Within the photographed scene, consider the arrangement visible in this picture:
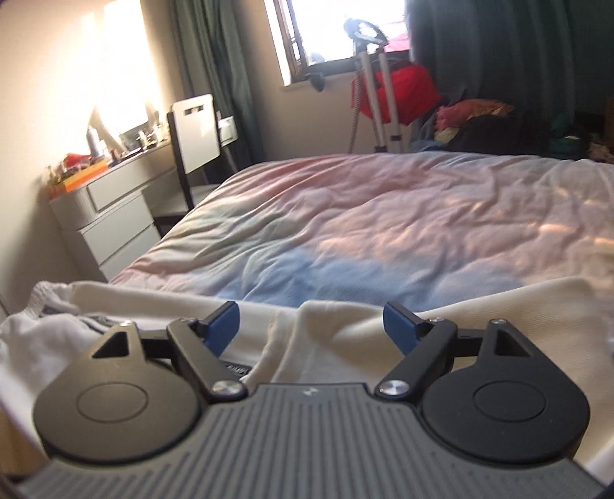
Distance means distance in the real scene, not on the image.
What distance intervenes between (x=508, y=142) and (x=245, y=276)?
0.97m

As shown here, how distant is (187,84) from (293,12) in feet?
2.94

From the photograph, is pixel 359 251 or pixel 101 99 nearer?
pixel 359 251

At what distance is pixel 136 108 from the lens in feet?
4.52

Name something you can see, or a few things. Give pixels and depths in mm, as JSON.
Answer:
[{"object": "white-backed chair", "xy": [198, 133], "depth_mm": 1272}]

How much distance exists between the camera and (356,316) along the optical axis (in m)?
0.21

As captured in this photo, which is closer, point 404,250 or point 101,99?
point 404,250

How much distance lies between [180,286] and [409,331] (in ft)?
1.07

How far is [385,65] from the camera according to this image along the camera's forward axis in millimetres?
1026

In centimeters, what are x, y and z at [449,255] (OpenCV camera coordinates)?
(15.8, 1.7, 30.2)

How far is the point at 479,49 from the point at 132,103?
1.99 metres

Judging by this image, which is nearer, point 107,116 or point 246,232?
point 246,232

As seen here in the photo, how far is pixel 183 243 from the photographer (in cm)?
44.2

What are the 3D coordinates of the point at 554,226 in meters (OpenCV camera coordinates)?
(0.331, -0.021, 0.286)

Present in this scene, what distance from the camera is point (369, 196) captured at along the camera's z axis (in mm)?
471

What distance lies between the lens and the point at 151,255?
43.5 centimetres

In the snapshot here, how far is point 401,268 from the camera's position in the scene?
301 millimetres

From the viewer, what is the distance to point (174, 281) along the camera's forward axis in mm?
363
